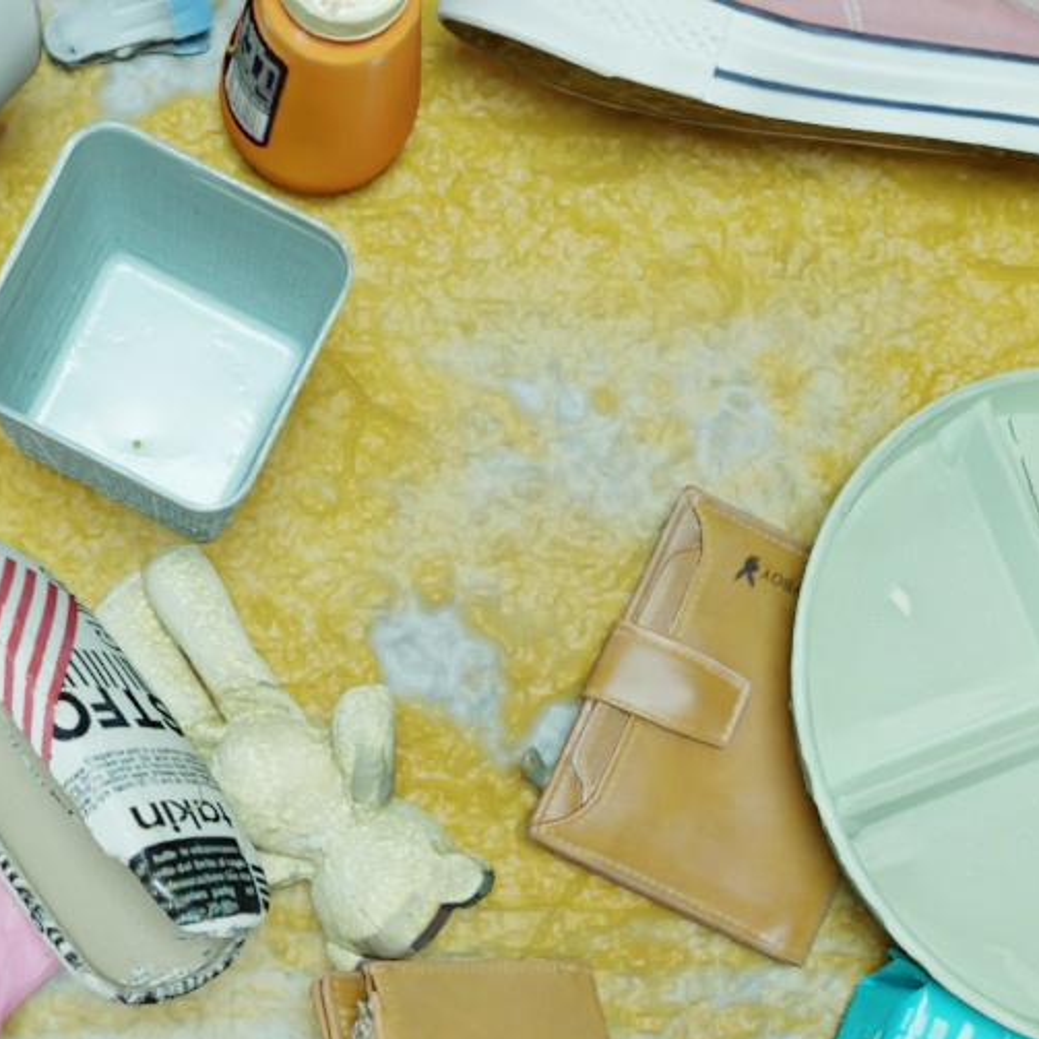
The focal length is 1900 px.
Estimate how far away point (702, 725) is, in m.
0.617
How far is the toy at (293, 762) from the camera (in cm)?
61.3
